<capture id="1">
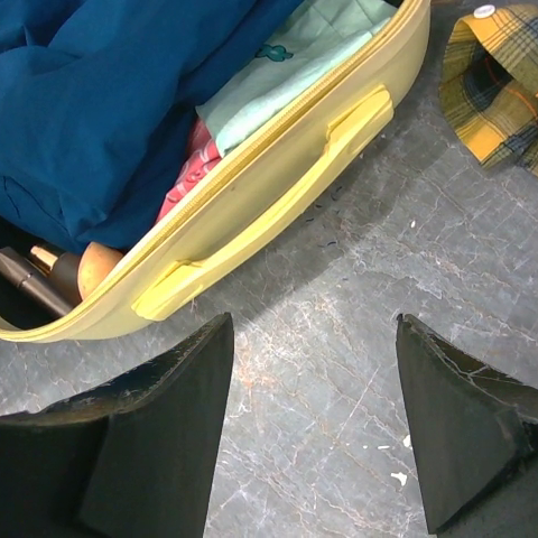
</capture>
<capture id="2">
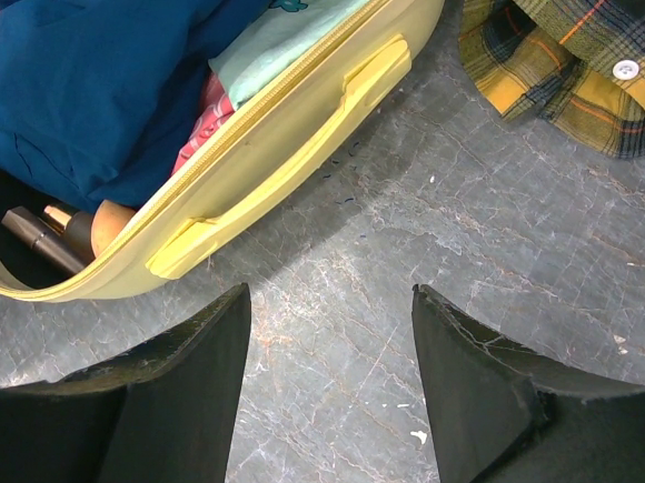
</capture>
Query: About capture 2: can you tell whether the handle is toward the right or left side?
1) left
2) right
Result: 1
